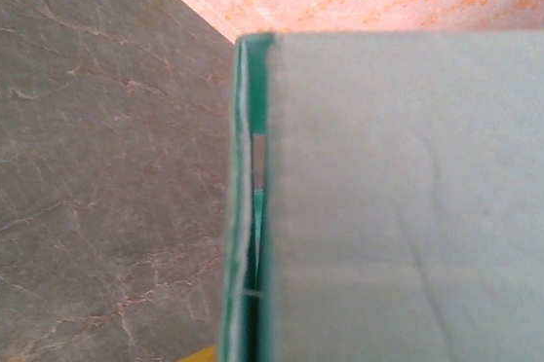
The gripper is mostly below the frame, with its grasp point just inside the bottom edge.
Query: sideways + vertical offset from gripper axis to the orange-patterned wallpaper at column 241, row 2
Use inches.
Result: left: 0.9 in, then up: 3.7 in
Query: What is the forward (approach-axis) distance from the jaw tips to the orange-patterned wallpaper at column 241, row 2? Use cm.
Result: approx. 42.0 cm
